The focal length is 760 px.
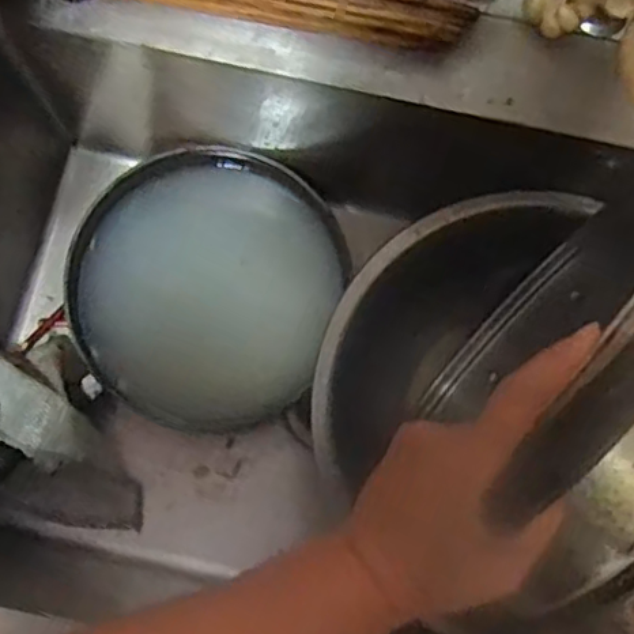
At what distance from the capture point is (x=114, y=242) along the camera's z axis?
2.020ft

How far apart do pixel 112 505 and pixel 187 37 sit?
367mm

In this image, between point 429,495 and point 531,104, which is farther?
point 531,104

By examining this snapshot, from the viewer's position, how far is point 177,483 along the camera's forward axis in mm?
631

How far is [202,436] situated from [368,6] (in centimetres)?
35.8

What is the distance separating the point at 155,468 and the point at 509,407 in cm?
38.8

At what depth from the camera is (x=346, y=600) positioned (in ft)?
1.054

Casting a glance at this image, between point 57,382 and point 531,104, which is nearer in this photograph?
point 531,104

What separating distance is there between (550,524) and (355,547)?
82 mm

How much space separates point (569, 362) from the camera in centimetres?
31.7

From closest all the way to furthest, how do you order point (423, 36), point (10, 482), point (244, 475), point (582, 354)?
1. point (582, 354)
2. point (423, 36)
3. point (10, 482)
4. point (244, 475)

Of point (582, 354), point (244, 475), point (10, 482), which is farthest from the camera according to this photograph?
point (244, 475)

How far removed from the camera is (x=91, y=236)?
0.612 metres

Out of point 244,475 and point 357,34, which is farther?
point 244,475

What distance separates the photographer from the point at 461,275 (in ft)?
2.095

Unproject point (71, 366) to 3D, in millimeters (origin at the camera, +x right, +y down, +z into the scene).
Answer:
(-198, 40, 610)

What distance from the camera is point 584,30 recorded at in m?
0.518

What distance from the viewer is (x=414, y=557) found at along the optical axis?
0.314 metres

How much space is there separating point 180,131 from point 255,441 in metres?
0.279

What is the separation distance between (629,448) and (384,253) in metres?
0.269

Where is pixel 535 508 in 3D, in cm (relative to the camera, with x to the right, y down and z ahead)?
(8.1, 7.1, 28.9)

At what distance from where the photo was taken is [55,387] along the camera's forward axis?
0.593 metres

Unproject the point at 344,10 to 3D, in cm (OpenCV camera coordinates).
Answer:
(1.8, -19.8, 48.4)
